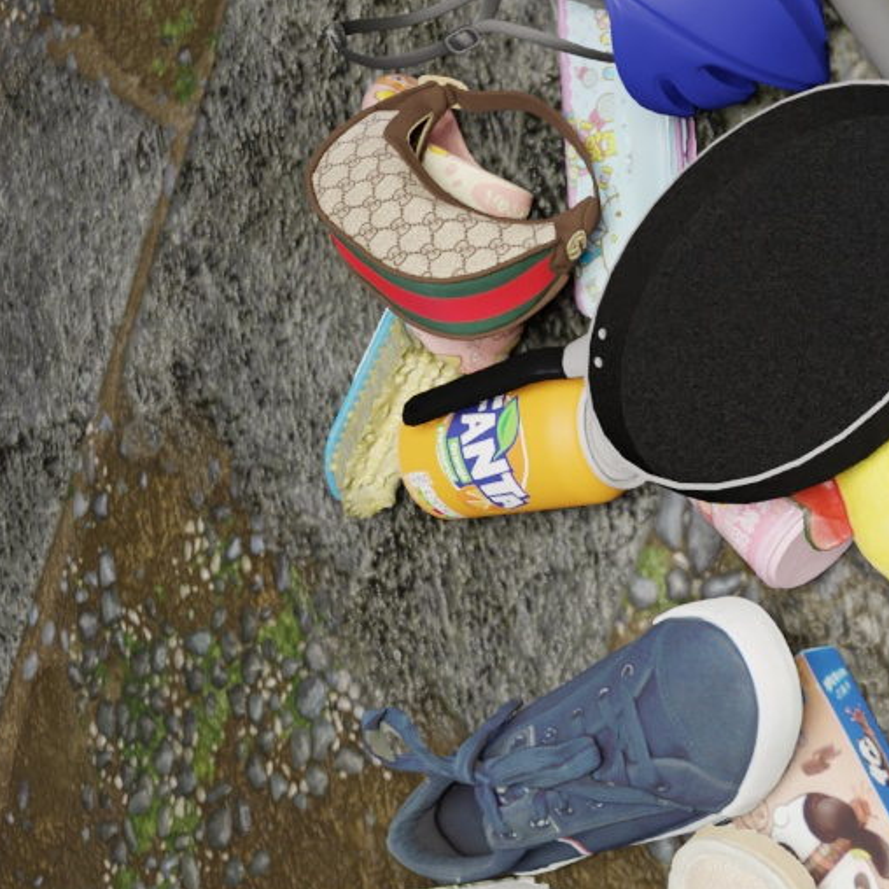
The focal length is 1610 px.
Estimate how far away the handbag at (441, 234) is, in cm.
87.4
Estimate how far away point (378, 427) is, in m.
0.970
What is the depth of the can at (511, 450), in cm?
90.2
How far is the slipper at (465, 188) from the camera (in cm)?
94.4
